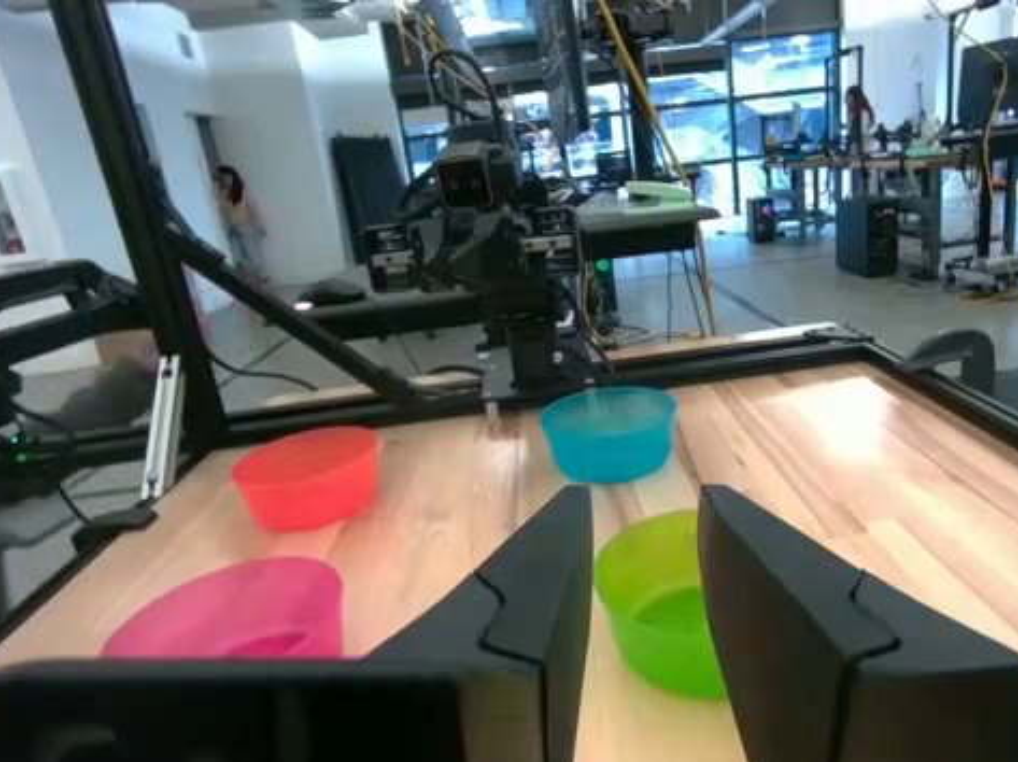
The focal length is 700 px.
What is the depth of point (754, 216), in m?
5.13
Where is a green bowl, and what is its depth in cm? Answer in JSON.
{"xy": [648, 584], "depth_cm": 41.9}
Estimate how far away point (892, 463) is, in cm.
54.8
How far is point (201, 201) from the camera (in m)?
5.38
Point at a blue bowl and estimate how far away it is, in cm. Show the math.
Location: (616, 459)
Endpoints: (547, 435), (670, 435)
Span in the image = 670 − 547 = 123 px
Actual span ≈ 10.0 cm
Distance from the camera = focal length × actual span ÷ span in the image = 700 × 10.0 ÷ 123 = 56.9 cm
